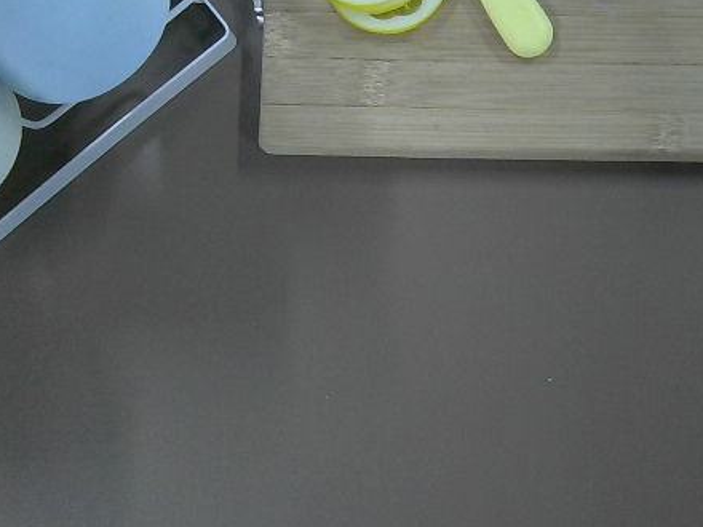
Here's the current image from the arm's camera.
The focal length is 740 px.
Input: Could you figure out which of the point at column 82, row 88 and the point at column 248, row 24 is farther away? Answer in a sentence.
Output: Depth comparison of the point at column 82, row 88 and the point at column 248, row 24: the farther is the point at column 248, row 24.
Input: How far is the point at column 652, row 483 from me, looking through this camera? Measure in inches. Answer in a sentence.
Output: Seen from the camera, the point at column 652, row 483 lies at a depth of 13.1 inches.
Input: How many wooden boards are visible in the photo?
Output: There is one wooden board visible.
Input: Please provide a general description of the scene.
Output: The photo shows a plain, dark grey surface viewed from above, much of which is empty. At the upper right is a wooden board holding yellow citrus slices and a rounded yellow-green object that resembles a handle. At the upper left, a pale blue rounded item and part of a whitish one rest in a rack or tray with a light-coloured rim.
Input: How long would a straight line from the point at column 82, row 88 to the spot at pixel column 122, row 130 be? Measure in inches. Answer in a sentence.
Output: The straight-line distance between the point at column 82, row 88 and the spot at pixel column 122, row 130 is 3.4 inches.
